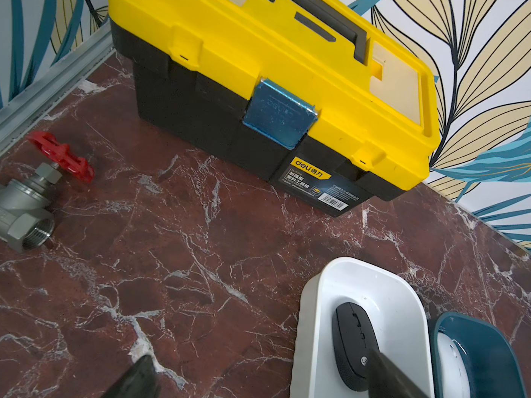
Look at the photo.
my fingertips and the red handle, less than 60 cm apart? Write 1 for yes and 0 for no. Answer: 1
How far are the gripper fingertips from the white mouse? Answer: 41.2 cm
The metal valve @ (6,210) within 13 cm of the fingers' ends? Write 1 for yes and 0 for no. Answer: 0
